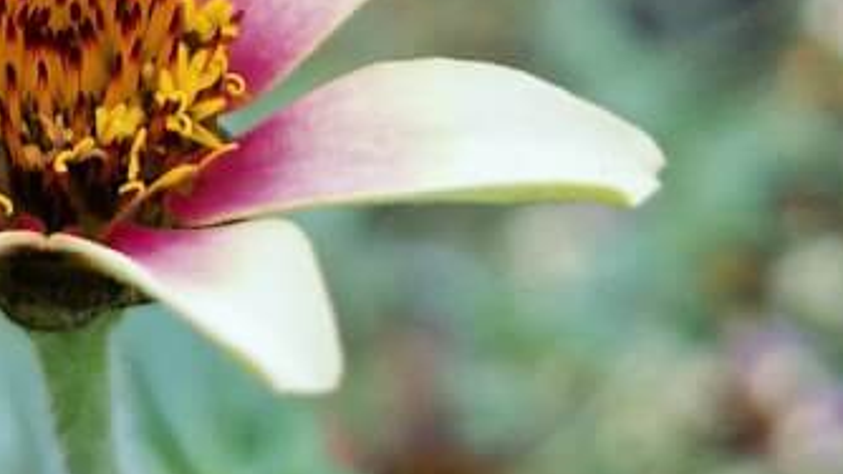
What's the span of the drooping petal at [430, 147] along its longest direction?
Around 1.7 centimeters.

